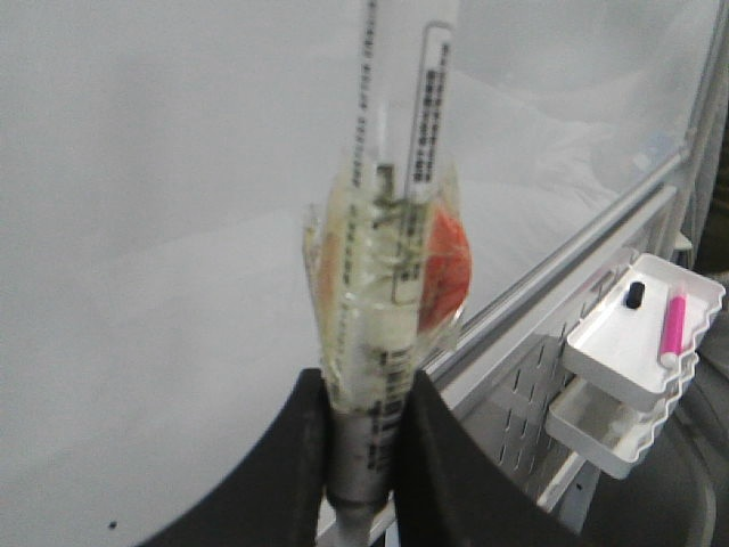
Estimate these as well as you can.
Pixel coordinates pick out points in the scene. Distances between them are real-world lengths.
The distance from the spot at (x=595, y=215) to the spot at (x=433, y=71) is 15.7in.
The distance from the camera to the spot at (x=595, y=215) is 17.7in.
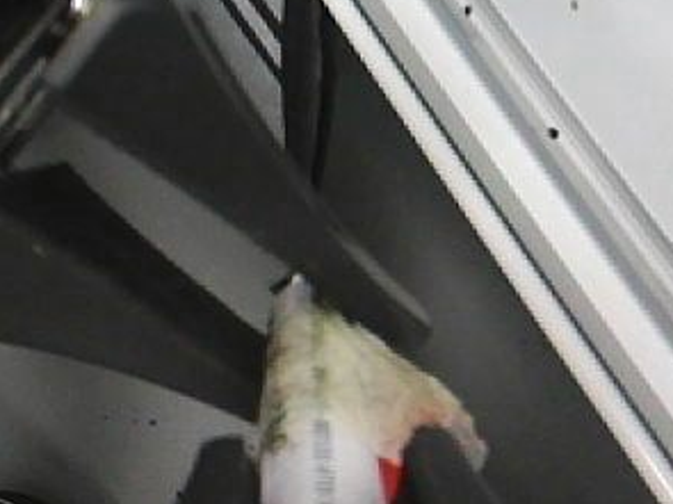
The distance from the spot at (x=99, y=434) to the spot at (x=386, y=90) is 31.0in.
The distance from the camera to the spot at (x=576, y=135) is 12.5in.
